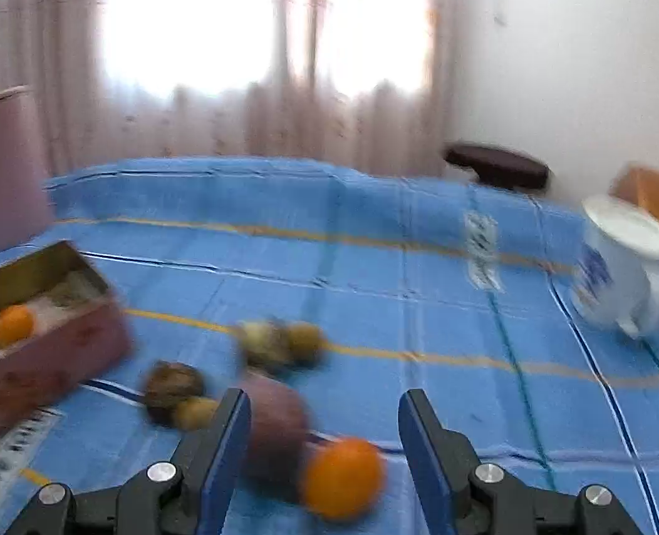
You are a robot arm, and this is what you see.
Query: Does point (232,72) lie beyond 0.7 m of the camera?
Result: Yes
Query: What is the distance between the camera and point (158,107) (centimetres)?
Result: 107.9 cm
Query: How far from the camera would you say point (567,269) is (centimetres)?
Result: 35.5 cm
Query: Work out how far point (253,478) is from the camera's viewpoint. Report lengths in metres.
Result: 0.167 m
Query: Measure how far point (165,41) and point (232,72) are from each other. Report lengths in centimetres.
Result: 29.6 cm
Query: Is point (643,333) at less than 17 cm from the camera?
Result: No
